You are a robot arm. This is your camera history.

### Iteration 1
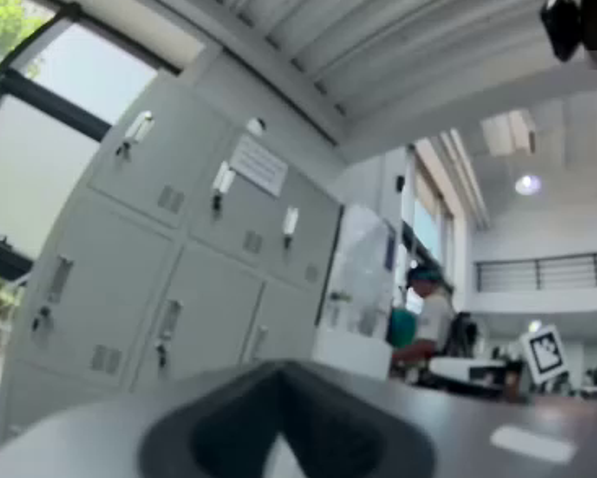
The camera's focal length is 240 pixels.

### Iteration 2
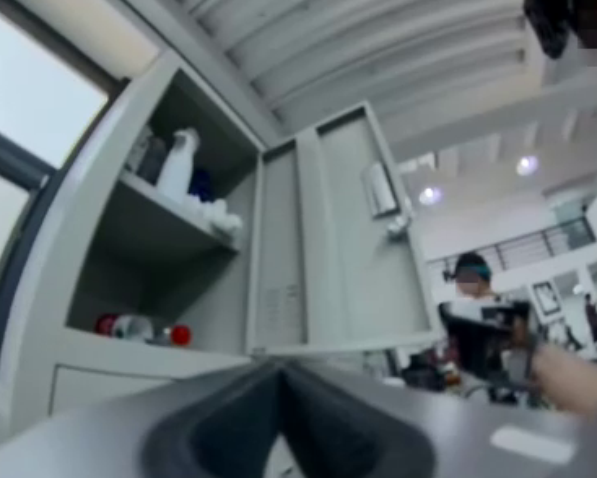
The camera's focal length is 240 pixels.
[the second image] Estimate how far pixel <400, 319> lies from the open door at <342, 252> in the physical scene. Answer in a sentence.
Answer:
The distance of the open door at <342, 252> from pixel <400, 319> is about 11.9cm.
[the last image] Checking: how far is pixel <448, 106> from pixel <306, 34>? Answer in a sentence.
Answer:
Measured in 3D, the distance from pixel <448, 106> to pixel <306, 34> is 101.4cm.
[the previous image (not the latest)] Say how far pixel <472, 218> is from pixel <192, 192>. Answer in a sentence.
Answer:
The direct distance between pixel <472, 218> and pixel <192, 192> works out to 696.8cm.
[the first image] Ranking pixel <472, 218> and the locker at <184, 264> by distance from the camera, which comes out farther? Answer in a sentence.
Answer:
Of pixel <472, 218> and the locker at <184, 264>, the camera is farther from pixel <472, 218>.
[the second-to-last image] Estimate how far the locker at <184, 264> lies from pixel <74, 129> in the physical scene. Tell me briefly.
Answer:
Straight-line distance, pixel <74, 129> to the locker at <184, 264>: 116.3cm.
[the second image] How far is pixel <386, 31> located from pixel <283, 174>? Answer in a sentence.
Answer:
Pixel <283, 174> lies at a distance from pixel <386, 31> of about 131.5cm.
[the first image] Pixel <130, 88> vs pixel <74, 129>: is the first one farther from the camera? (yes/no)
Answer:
Yes
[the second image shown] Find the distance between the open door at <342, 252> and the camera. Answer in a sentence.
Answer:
In camera coordinates, the open door at <342, 252> has a depth of 34.1cm.
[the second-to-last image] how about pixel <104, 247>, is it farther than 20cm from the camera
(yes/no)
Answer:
Yes
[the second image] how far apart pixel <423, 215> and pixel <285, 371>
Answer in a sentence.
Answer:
The direct distance between pixel <423, 215> and pixel <285, 371> works out to 727.0cm.
